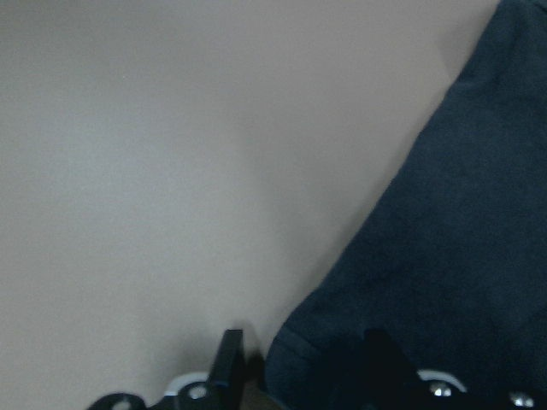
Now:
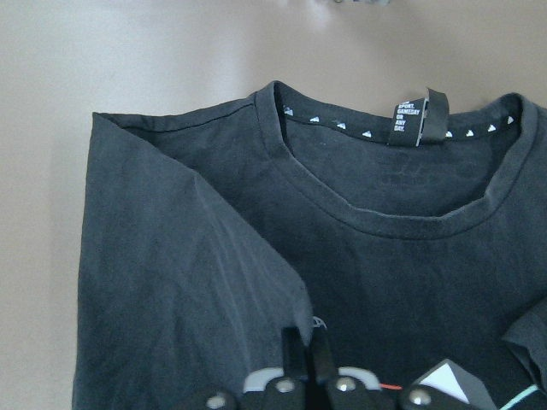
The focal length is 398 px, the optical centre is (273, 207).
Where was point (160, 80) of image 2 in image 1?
out of view
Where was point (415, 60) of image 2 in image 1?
out of view
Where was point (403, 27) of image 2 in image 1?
out of view
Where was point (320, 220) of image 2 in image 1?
out of view
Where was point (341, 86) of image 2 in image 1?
out of view
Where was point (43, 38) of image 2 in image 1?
out of view
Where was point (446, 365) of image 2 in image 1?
out of view
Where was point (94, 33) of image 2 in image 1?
out of view
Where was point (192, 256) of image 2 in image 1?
out of view
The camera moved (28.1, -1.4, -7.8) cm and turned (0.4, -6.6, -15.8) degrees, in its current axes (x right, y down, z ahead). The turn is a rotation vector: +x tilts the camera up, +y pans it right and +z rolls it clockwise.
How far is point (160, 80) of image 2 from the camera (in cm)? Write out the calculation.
Match in image 1: out of view, so can't triangulate
Depth by eye ≈ 33.2 cm
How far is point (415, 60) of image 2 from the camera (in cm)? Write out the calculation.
Match in image 1: out of view, so can't triangulate
Depth by eye ≈ 36.3 cm
